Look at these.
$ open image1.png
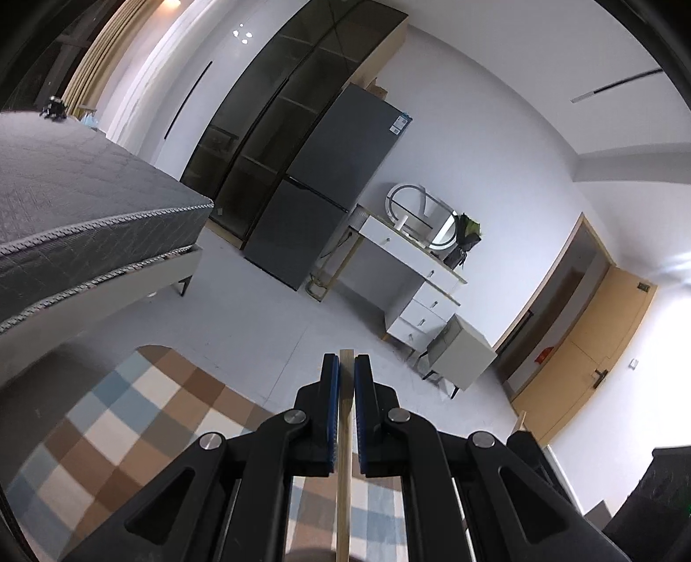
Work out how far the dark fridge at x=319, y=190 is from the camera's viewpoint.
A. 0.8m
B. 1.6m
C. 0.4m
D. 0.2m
B.
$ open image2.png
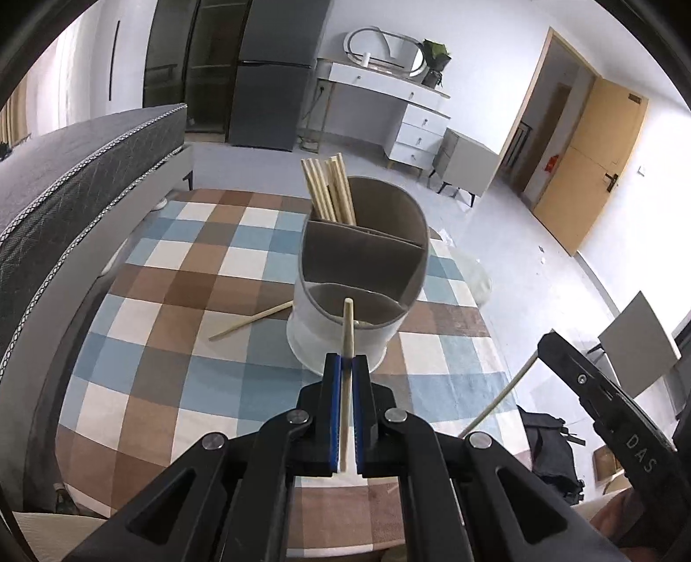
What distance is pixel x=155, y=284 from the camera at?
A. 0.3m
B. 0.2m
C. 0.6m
A.
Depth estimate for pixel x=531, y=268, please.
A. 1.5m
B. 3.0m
A.
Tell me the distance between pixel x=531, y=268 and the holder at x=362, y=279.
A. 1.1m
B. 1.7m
B.
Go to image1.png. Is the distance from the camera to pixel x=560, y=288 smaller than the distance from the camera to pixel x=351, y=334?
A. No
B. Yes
A.
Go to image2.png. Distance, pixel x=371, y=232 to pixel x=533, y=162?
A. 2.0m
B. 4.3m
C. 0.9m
B.
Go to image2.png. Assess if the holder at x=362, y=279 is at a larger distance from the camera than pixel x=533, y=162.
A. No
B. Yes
A.
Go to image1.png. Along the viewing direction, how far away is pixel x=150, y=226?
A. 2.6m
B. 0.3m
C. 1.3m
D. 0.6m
D.
